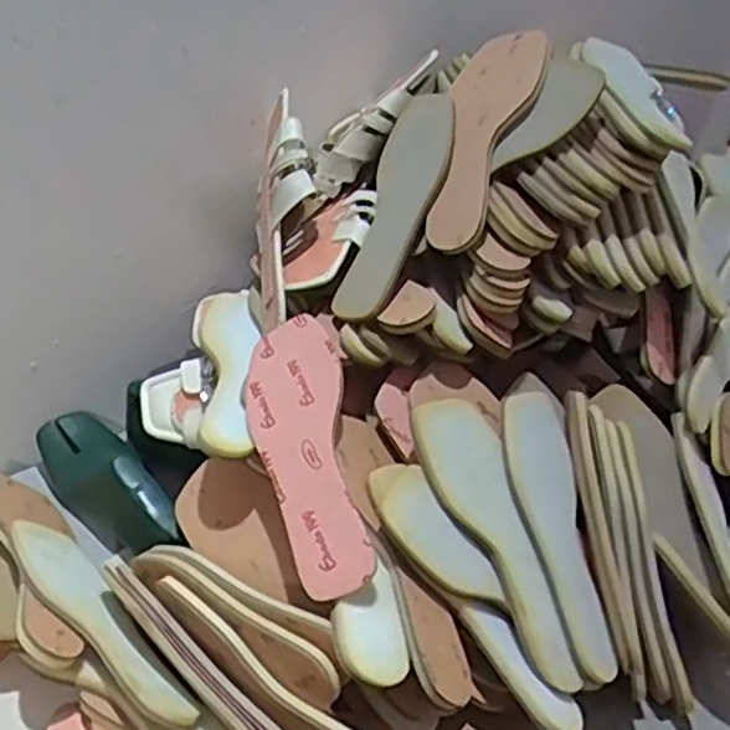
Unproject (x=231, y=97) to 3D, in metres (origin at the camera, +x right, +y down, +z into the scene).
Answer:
(-0.128, -0.257, 0.744)

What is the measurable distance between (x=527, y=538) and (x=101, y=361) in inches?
18.25

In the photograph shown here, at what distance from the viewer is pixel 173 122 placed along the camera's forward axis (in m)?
0.72

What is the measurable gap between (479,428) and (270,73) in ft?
1.32

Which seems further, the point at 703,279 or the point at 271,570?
the point at 703,279

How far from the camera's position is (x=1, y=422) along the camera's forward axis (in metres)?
0.77

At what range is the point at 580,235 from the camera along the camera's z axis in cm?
67.7

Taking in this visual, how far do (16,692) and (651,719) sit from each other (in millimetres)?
519

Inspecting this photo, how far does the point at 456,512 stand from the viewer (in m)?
0.61

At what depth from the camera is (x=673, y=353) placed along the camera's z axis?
0.76 m

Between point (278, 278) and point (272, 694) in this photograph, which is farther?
point (278, 278)

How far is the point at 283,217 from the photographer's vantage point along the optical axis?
27.84 inches

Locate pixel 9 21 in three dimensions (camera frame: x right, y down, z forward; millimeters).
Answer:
(-268, -259, 585)

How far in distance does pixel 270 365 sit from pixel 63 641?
26.4 cm

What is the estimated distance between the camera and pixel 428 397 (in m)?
0.66

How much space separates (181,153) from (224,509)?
339 millimetres

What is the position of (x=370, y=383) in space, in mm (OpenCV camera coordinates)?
(5, 16, 668)

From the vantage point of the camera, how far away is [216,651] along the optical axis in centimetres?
57.1

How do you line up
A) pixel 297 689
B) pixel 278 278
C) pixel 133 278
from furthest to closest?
pixel 133 278, pixel 278 278, pixel 297 689

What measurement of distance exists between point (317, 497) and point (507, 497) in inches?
6.24

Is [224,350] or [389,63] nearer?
[224,350]

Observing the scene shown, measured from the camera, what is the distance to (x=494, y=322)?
2.224 feet

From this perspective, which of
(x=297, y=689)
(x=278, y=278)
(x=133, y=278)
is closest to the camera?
(x=297, y=689)
